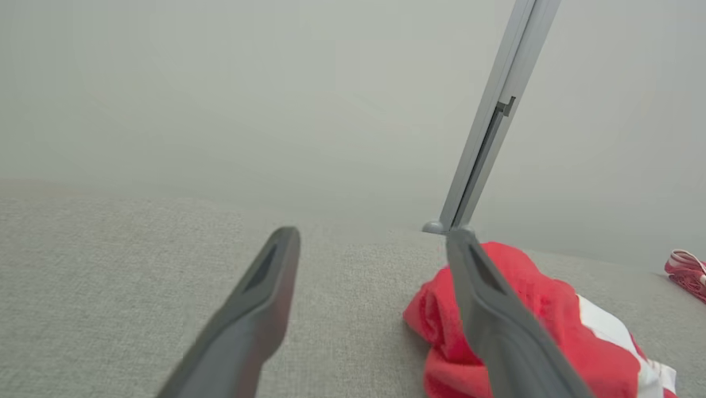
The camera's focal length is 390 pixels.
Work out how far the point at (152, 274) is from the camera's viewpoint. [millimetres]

297

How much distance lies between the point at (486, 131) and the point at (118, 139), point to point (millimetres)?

634

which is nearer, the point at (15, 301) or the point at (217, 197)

point at (15, 301)

